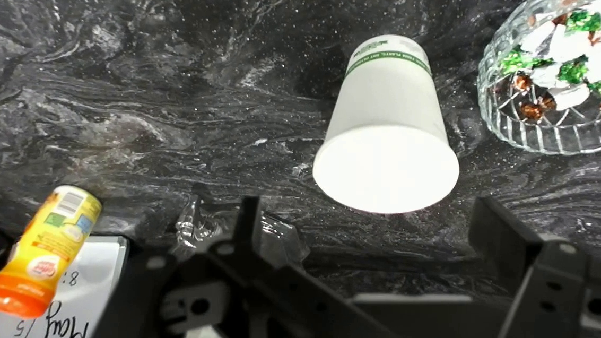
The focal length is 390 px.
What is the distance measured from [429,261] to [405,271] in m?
0.053

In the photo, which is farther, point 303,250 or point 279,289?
point 303,250

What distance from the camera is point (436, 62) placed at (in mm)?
308

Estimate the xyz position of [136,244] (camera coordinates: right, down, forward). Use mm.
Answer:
(-307, 142, 722)

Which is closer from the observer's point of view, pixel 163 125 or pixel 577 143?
pixel 577 143

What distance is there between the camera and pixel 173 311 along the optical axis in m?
0.104

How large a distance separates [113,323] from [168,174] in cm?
44.2

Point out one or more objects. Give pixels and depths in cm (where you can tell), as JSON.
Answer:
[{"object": "clear ribbed glass bowl", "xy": [558, 139]}, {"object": "white handwritten board", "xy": [54, 309]}, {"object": "orange cap", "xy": [18, 295], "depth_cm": 48.1}]

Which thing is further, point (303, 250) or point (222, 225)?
point (303, 250)

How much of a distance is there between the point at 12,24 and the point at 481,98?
1.300 feet

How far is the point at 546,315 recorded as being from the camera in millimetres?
82

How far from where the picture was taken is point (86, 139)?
470 mm

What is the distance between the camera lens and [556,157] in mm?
371

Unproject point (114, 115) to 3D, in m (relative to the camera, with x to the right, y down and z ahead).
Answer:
(-0.205, -0.059, 0.425)

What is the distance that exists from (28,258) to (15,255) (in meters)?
0.021

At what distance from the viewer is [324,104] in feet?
1.191

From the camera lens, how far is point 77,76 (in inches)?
15.14

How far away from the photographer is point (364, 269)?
2.111 feet
